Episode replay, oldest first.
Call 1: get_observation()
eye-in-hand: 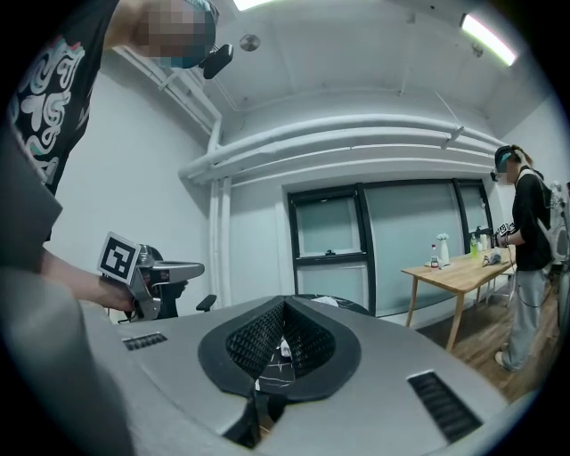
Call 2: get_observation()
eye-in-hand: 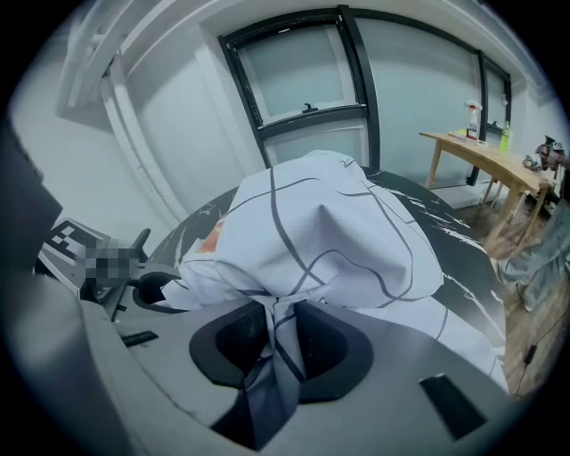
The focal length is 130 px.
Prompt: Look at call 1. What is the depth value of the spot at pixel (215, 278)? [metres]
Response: 1.32

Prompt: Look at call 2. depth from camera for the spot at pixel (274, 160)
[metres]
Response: 1.09

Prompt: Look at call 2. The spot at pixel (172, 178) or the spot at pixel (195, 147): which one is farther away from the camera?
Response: spot at pixel (172, 178)

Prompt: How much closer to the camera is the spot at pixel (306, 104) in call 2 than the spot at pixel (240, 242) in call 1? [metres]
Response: 0.76

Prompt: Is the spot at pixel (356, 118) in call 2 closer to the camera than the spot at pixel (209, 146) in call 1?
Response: Yes

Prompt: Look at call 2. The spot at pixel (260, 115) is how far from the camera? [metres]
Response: 0.85

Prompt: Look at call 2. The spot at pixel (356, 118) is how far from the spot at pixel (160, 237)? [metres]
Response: 1.95

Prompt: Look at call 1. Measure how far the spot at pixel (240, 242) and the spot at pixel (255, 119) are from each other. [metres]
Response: 1.71

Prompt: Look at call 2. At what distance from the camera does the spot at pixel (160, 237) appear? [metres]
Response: 0.99

